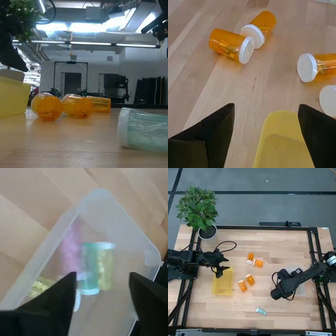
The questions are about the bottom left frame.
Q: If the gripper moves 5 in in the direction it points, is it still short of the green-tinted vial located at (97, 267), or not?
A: no
